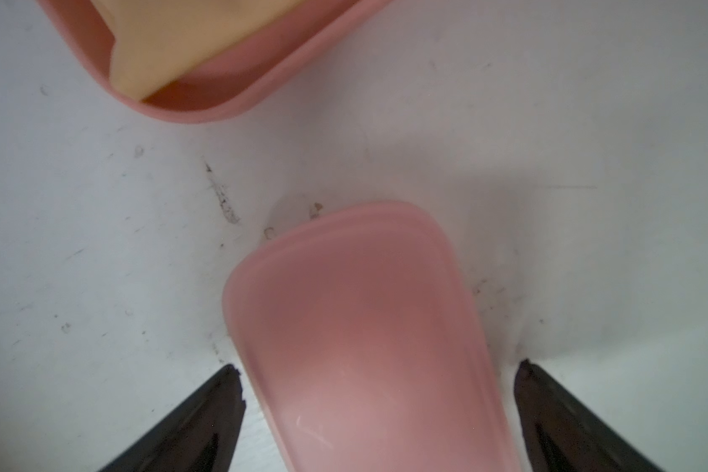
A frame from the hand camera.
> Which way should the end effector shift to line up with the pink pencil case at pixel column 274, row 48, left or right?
Left
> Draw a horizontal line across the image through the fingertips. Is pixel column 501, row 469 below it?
Yes
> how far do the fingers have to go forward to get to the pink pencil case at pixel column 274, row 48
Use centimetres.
3.2 centimetres
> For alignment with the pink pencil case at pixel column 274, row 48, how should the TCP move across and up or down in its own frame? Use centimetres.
Left: 3.1 centimetres, then up: 9.2 centimetres
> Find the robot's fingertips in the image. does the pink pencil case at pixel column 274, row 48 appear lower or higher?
Higher
